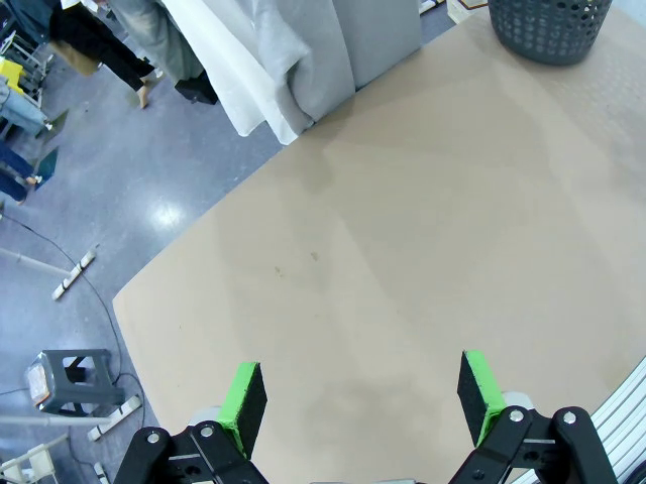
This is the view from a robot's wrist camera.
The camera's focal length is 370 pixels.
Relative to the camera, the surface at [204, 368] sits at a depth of 51 centimeters.
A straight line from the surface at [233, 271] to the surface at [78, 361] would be 157 centimeters long.
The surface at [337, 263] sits 49 centimeters from the camera.
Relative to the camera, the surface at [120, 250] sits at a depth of 182 centimeters.
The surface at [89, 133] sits 231 centimeters from the camera.
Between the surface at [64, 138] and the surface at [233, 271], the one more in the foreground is the surface at [233, 271].
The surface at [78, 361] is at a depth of 151 centimeters.
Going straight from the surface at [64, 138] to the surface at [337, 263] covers 310 centimeters.
